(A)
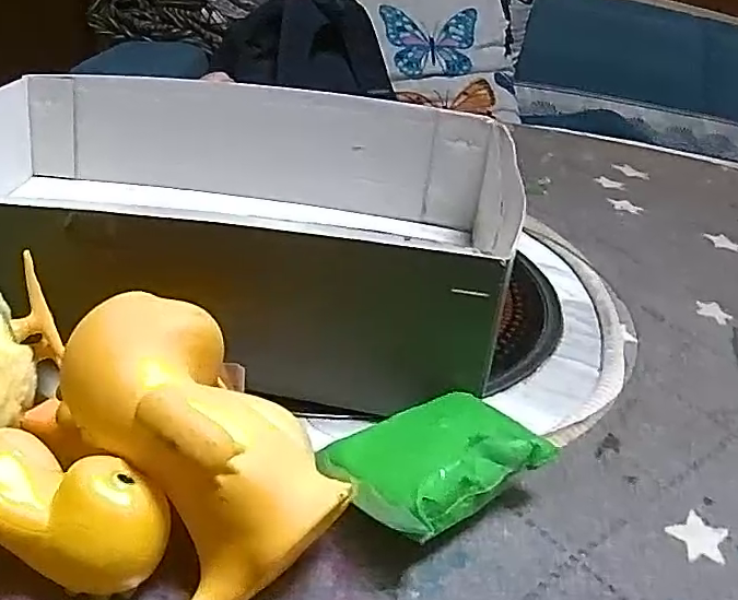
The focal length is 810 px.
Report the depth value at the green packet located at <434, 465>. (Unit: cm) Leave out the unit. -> 23.1
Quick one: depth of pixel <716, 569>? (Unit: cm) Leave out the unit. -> 24.1
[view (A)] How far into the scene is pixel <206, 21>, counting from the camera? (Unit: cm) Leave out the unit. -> 157.3
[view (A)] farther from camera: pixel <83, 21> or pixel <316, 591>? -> pixel <83, 21>
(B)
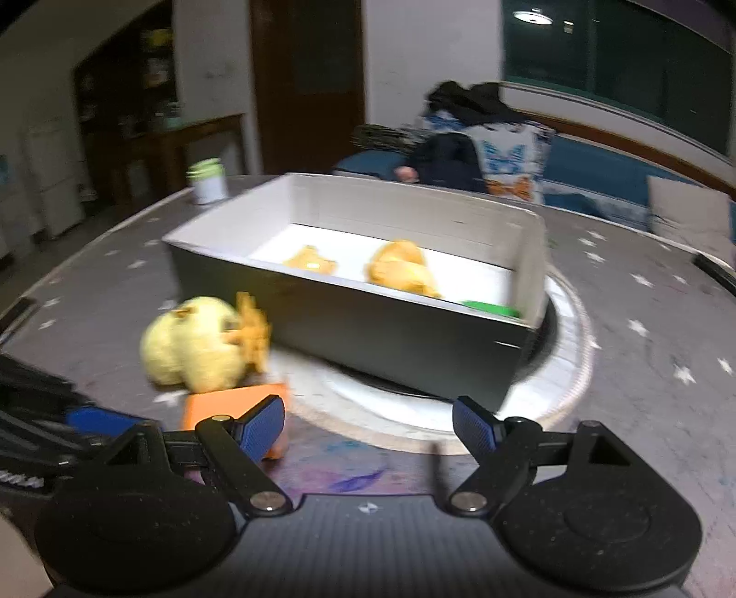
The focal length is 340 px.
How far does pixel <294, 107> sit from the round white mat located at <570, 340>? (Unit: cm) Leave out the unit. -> 252.3
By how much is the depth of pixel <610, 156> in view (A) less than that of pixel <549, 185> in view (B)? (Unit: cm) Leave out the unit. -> 87.1
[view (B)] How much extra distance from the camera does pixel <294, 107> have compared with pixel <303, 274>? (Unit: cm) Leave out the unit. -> 191.3
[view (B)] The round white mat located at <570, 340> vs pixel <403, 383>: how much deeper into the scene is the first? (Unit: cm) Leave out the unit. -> 3.3
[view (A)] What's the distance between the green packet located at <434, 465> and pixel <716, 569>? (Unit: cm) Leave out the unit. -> 10.6
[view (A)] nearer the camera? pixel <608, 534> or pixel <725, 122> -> pixel <608, 534>
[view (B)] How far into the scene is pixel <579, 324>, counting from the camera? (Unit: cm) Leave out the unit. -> 26.2
